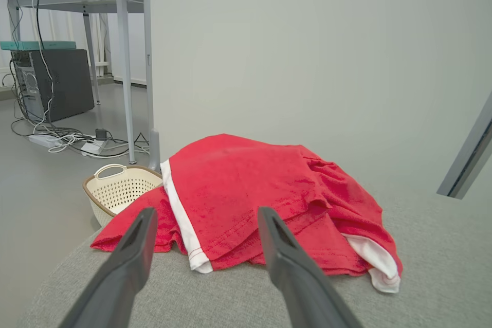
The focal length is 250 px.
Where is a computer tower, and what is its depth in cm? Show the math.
Position in the image: (67, 65)
Edge pixels: (48, 49), (59, 119)
Size in pixels = √((59 - 48)² + (119 - 49)²) = 71 px
Physical size ≈ 38.2 cm
Distance from the camera = focal length · physical size / size in pixels = 250 · 38.2 / 71 = 134.5 cm
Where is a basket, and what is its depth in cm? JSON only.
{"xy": [113, 190], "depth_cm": 88.9}
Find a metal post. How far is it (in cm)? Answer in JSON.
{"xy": [131, 149], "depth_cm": 125.7}
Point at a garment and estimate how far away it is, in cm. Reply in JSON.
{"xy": [232, 174], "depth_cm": 27.7}
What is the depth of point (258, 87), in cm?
77.4
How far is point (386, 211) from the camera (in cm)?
34.0
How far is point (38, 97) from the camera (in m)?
1.42
